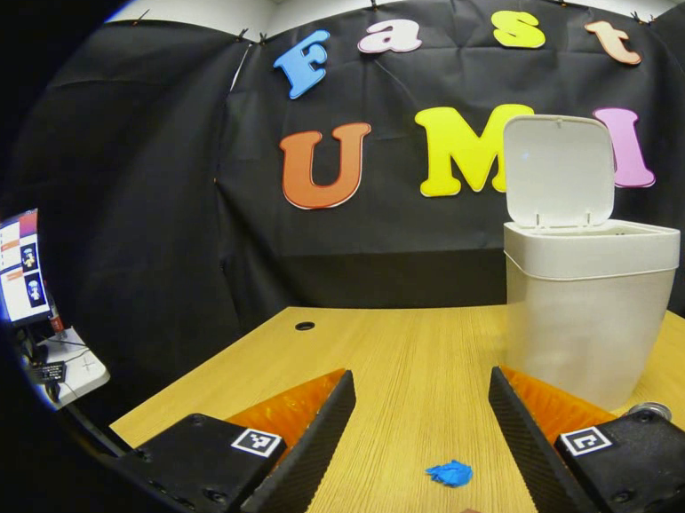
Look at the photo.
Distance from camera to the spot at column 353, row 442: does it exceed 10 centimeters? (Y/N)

Y.

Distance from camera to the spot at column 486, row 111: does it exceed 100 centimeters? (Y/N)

N.

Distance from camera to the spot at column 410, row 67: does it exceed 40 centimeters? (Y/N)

Y.

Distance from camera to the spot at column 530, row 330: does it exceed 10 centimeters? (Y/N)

Y.

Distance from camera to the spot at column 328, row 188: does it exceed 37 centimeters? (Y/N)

Y.

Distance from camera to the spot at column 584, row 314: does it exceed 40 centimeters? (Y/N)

N.

